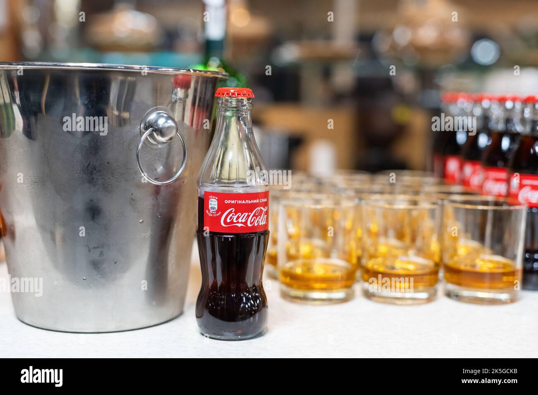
Question: ok so the whiskey tumbler glass at pixel (483, 248) and the bucket handle ring, which one is further away from the camera in this shot
Answer: The whiskey tumbler glass.

Question: How broad is the whiskey tumbler glass at pixel (483, 248) (cm)?
Answer: 7.5 cm.

Question: What's the physical length of the coca-cola glass bottle at pixel (232, 225) (cm)?
Answer: 20.2 cm.

Question: Give the true size of the red bottle cap at pixel (234, 92) along its longest axis. Give it in cm.
Answer: 3.0 cm.

Question: How long is the bucket handle ring physically (cm)?
Answer: 5.7 cm.

